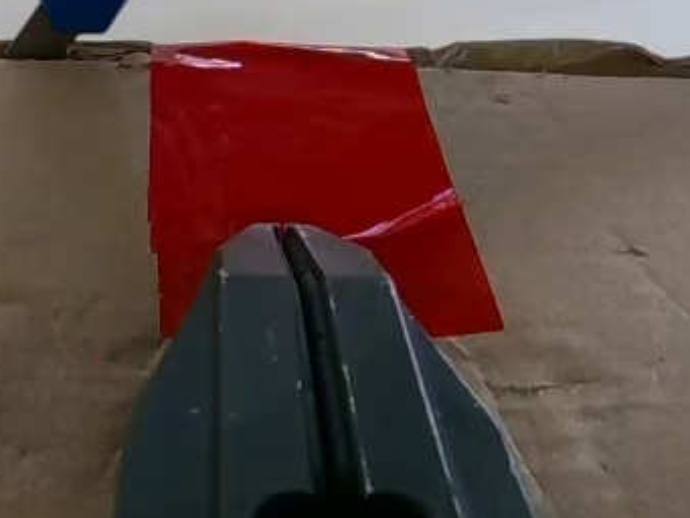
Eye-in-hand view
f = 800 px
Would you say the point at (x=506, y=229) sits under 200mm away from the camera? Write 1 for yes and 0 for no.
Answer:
1
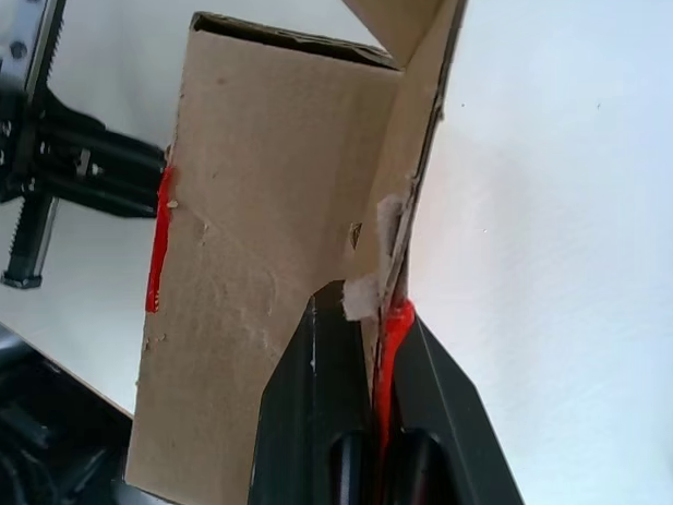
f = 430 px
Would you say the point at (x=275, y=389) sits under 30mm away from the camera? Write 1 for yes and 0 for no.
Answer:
0
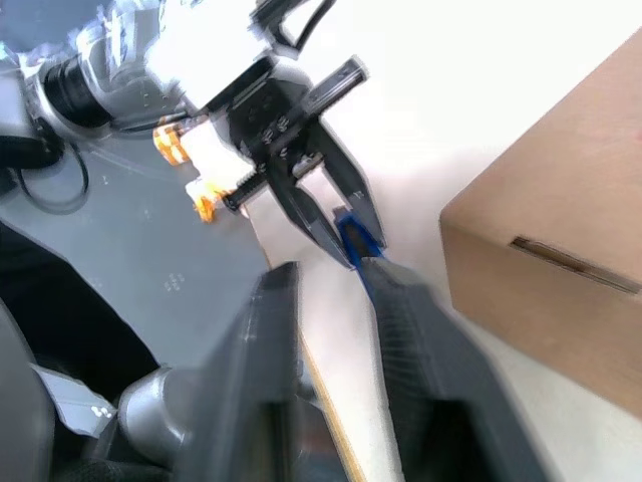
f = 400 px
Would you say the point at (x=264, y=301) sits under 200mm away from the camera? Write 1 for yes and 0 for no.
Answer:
1
